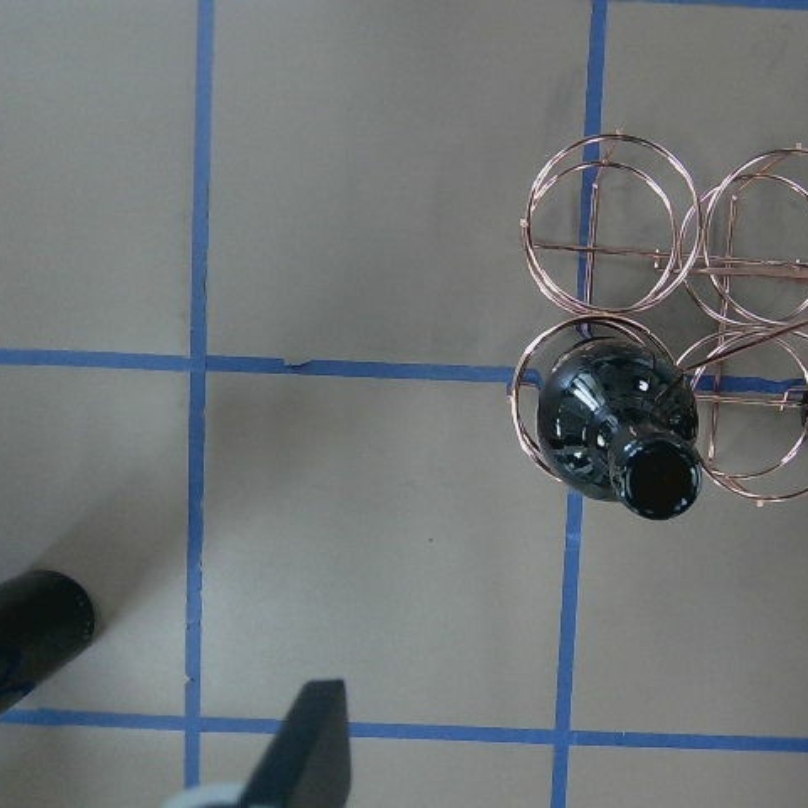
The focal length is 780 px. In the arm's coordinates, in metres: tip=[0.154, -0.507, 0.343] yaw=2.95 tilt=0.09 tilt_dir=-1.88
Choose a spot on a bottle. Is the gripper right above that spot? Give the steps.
Bottle: at (616, 413)
Where the gripper would land: (537, 484)
Offset right in the image ≈ 0.030 m
Offset up in the image ≈ 0.051 m
Image right, in the arm's axes = (cos(yaw), sin(yaw)) = (cos(2.95), sin(2.95)) = (-0.982, 0.190)
Image up, in the arm's axes = (-sin(yaw), cos(yaw)) = (-0.190, -0.982)
Move = offset right × image right + offset up × image up = 0.030 × (-0.982, 0.190) + 0.051 × (-0.190, -0.982) = (-0.039, -0.044) m
New position = tip + move = (0.154, -0.507) + (-0.039, -0.044) = (0.115, -0.551) m
Distance to move = √((-0.039)² + (-0.044)²) = 0.059 m
Lined up (within 0.02 m)? 0.059 ≥ 0.02, so no
